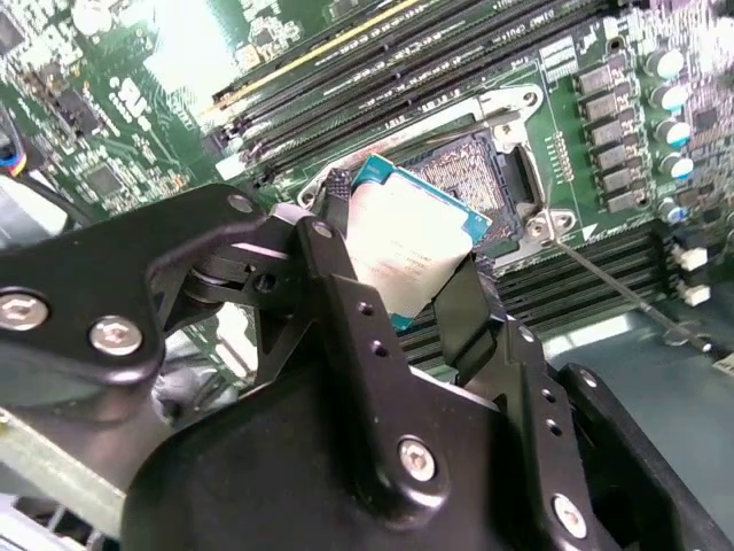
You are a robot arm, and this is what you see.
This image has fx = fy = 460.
> What's the camera-distance offset of the spot at pixel [276, 30] beyond the spot at pixel [203, 317]? Give it in centimetres.
5.8 centimeters.
> distance from camera to the cpu at [407, 243]? Give it in centimetres.
14.6 centimeters.
> How far is the spot at pixel [210, 328] beyond the spot at pixel [631, 510] as seen from the camera? Give it in centimetres.
14.6 centimeters.
> How far do you reckon the spot at pixel [203, 317] is from the cpu at [407, 243]? Give it in centimetres.
7.0 centimeters.
> Does the spot at pixel [37, 109] fall at a range of less than 30 centimeters from the camera? Reply YES or NO.
YES.
> In the actual world, the spot at pixel [631, 510] is how far from the spot at pixel [434, 463]? Give it in centimetres.
5.2 centimeters.
